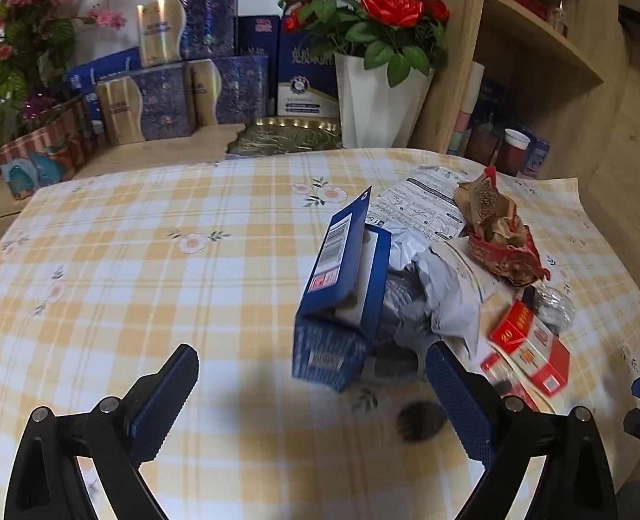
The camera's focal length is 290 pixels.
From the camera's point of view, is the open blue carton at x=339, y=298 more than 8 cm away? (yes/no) Yes
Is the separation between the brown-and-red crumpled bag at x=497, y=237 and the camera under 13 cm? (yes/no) No
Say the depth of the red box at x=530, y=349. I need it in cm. That's 18.0 cm.
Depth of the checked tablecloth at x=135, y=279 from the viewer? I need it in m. Somewhere near 0.228 m.
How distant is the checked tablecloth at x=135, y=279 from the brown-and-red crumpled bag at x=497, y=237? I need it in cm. Roughly 32.3 cm.
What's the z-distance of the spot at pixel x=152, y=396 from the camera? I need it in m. Approximately 0.067 m.
